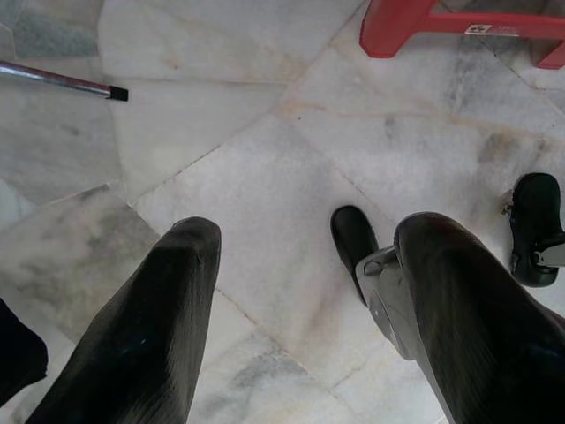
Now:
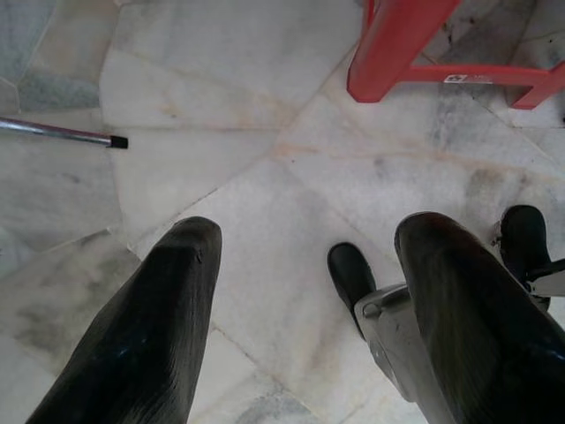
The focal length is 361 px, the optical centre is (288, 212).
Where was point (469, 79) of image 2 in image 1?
[493, 30]
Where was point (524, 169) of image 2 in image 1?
[544, 134]
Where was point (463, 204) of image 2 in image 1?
[475, 170]
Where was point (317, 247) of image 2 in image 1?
[320, 209]
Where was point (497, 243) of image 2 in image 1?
[508, 212]
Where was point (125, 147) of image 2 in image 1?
[125, 99]
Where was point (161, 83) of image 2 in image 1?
[163, 31]
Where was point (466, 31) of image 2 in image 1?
out of view
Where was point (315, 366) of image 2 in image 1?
[314, 328]
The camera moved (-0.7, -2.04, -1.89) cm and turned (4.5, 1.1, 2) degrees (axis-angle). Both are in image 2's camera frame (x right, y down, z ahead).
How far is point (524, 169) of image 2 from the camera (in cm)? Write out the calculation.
In image 1: (544, 134)
Lens distortion: small
Without the rotation = (544, 134) rotated by (-4.5, -1.1, -2) degrees = (528, 156)
Shift in y = 156 - 169 = -13 px
Pixels from centre = 156 - 212 = -56 px
Depth = (focal length × move down - pixels from centre × move ahead) / shift = (361 × (-2.04) - (-56) × (-1.89)) / (-13) = (-736.44 - 105.84) / (-13) = -842.28 / (-13) = 64.8 cm
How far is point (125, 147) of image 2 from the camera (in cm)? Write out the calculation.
In image 1: (125, 99)
Lens distortion: small
Without the rotation = (125, 99) rotated by (-4.5, -1.1, -2) degrees = (117, 134)
Shift in y = 134 - 147 = -13 px
Pixels from centre = 134 - 212 = -78 px
Depth = (focal length × move down - pixels from centre × move ahead) / shift = (361 × (-2.04) - (-78) × (-1.89)) / (-13) = (-736.44 - 147.42) / (-13) = -883.86 / (-13) = 68.0 cm
